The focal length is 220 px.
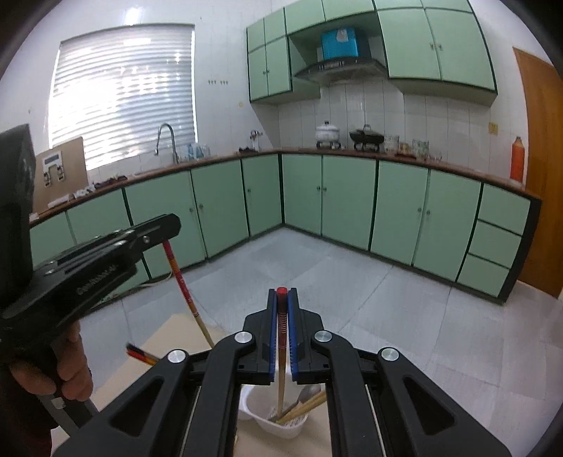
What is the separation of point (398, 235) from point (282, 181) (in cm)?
116.8

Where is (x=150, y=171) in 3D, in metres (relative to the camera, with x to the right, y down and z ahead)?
(-0.967, -0.505, 1.320)

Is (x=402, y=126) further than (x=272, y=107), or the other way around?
(x=272, y=107)

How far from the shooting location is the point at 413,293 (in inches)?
46.50

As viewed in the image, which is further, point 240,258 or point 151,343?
point 240,258

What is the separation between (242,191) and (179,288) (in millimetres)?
919

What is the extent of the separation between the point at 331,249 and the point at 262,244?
60.6cm

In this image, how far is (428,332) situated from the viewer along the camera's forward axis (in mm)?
881

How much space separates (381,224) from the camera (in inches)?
56.53

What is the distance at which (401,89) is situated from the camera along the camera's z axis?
1212 mm

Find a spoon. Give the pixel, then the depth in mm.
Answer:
[305, 394], 201 mm

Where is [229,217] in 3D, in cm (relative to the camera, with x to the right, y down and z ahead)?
(-41.9, -17.9, 170.6)

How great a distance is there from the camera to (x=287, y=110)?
229.6 cm

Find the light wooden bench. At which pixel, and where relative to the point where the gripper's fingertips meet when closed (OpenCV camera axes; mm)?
[169, 333], offset (-261, 183, 290)

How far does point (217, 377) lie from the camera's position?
0.174 ft

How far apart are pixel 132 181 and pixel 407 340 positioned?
1.824 metres

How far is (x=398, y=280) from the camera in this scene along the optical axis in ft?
4.310

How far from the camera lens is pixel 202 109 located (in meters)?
1.741

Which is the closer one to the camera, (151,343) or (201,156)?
(151,343)

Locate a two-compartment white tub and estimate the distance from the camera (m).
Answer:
(257, 408), 0.201 m
